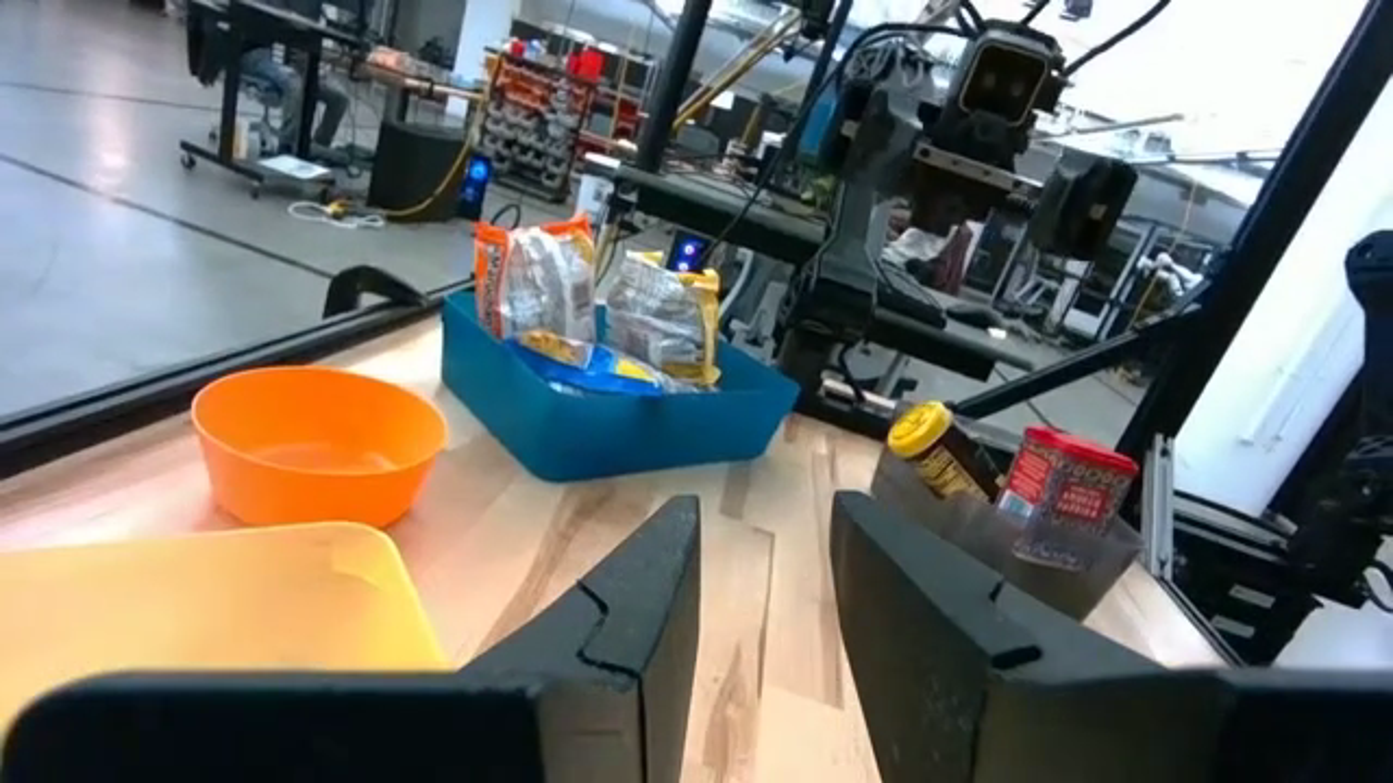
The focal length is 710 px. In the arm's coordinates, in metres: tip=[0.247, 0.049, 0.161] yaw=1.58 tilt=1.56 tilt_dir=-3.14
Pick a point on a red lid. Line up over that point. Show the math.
Red lid: at (1080, 449)
Where the gripper would land: below the image
Gap right in the image ≈ 0.256 m
Gap up in the image ≈ 0.310 m
Image right, in the arm's axes = (cos(yaw), sin(yaw)) = (cos(1.58), sin(1.58)) = (-0.009, 1.000)
Image up, in the arm's axes = (-sin(yaw), cos(yaw)) = (-1.000, -0.009)
Move = gap right * image right + gap up * image up = 0.256 * (-0.009, 1.000) + 0.310 * (-1.000, -0.009) = (-0.312, 0.253) m
Target = tip + move = (0.247, 0.049) + (-0.312, 0.253) = (-0.065, 0.302) m
Length of the move = sqrt((-0.312)^2 + 0.253^2) = 0.402 m
Lined up before moving (within 0.02 m)? 0.402 >= 0.02, so no
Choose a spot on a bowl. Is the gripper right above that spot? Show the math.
Bowl: at (321, 442)
Where the gripper would land: below the image
Gap right in the image ≈ -0.189 m
Gap up in the image ≈ 0.277 m
Image right, in the arm's axes = (cos(yaw), sin(yaw)) = (cos(1.58), sin(1.58)) = (-0.009, 1.000)
Image up, in the arm's axes = (-sin(yaw), cos(yaw)) = (-1.000, -0.009)
Move = gap right * image right + gap up * image up = -0.189 * (-0.009, 1.000) + 0.277 * (-1.000, -0.009) = (-0.275, -0.191) m
Target = tip + move = (0.247, 0.049) + (-0.275, -0.191) = (-0.028, -0.142) m
Length of the move = sqrt((-0.275)^2 + (-0.191)^2) = 0.335 m
Lined up (within 0.02 m)? 0.335 >= 0.02, so no
